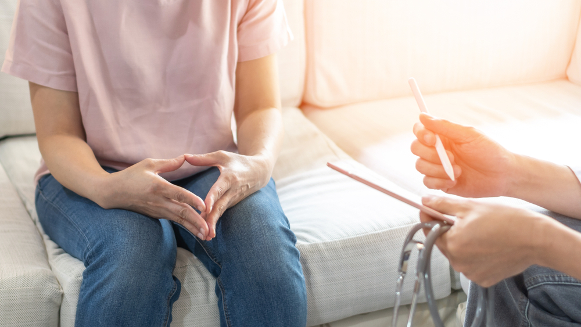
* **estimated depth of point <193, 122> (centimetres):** 111
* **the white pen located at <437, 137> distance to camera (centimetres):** 91
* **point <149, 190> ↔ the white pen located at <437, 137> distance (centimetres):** 43
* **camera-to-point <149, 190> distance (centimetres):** 91
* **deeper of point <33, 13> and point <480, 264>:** point <33, 13>
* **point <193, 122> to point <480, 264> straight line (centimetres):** 57
